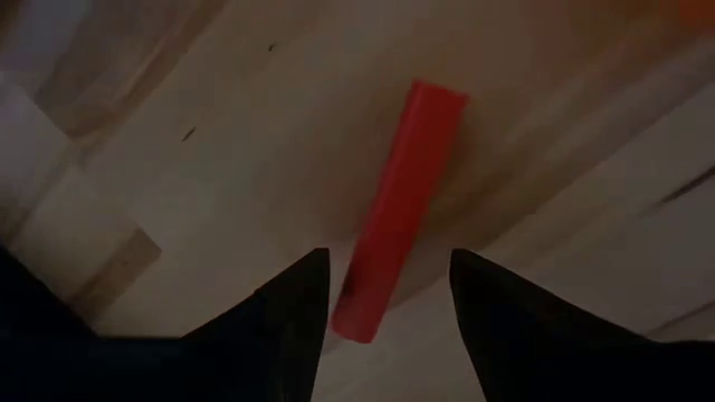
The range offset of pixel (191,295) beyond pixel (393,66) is 1.2 inches.
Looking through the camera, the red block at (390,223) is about 3.9 inches away.
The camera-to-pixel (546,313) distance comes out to 2.6 inches.
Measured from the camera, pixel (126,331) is 5.8 inches away.
